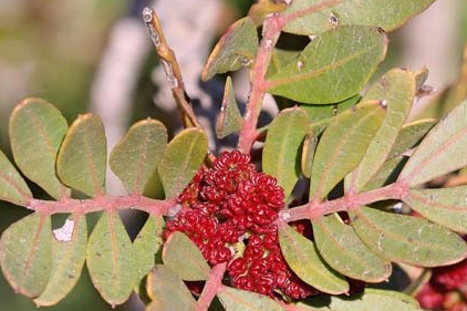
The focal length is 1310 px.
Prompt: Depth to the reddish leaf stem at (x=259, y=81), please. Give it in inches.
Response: 7.7 in

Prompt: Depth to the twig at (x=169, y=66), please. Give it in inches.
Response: 7.4 in

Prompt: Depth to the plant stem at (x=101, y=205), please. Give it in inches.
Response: 7.4 in

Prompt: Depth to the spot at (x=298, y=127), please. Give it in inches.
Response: 7.7 in

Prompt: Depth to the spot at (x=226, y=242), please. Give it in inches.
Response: 7.7 in

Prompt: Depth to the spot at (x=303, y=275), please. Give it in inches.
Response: 7.7 in

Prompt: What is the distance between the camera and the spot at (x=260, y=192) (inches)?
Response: 7.7 in

